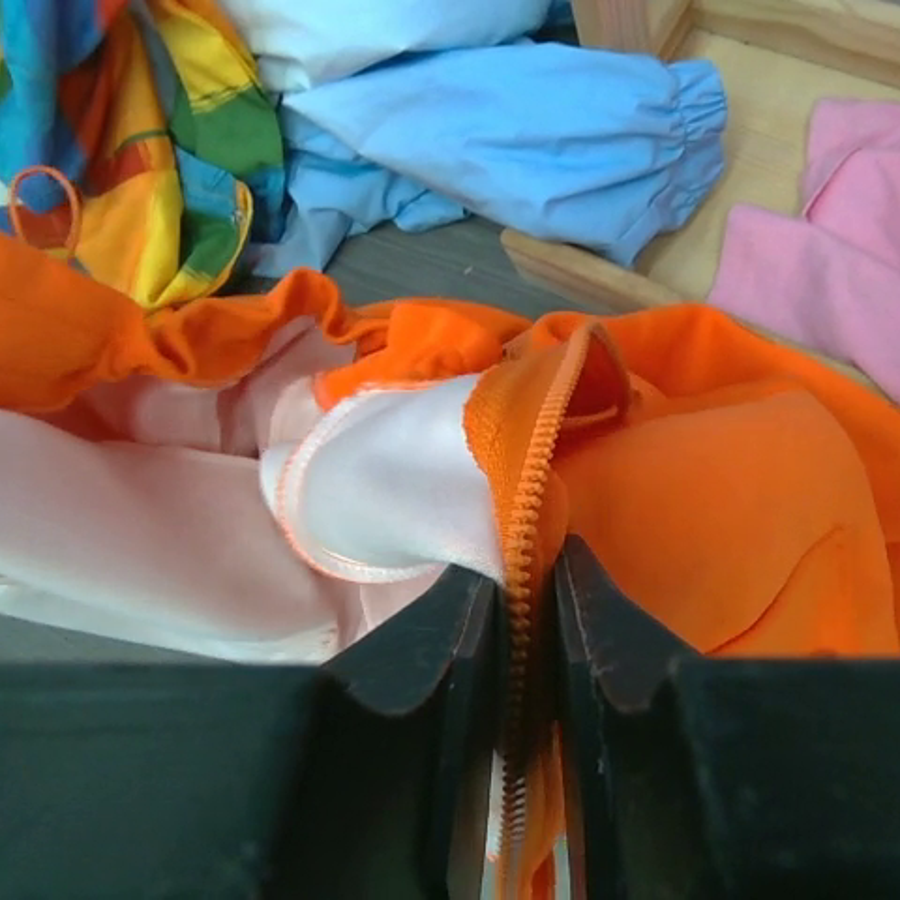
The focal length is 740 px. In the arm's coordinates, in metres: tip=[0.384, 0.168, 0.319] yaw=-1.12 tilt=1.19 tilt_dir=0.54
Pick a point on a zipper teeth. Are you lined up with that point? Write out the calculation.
Zipper teeth: at (533, 479)
Where the gripper would land if lowered vertically: (526, 546)
Offset right in the picture ≈ 0.009 m
Offset up in the picture ≈ 0.005 m
Picture right, in the arm's axes = (cos(yaw), sin(yaw)) = (cos(-1.12), sin(-1.12)) = (0.436, -0.900)
Picture up, in the arm's axes = (-sin(yaw), cos(yaw)) = (0.900, 0.436)
Move = offset right · picture right + offset up · picture up = 0.009 · (0.436, -0.900) + 0.005 · (0.900, 0.436) = (0.008, -0.006) m
Target = tip + move = (0.384, 0.168) + (0.008, -0.006) = (0.392, 0.162) m
Length of the move = √(0.008² + (-0.006)²) = 0.010 m
Lined up (within 0.02 m)? 0.010 < 0.02, so yes
